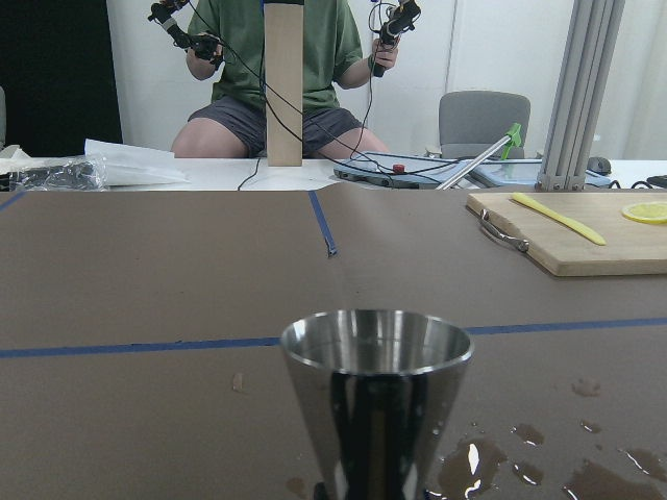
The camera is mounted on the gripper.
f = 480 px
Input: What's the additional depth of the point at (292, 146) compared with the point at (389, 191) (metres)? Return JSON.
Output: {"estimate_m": 0.550}
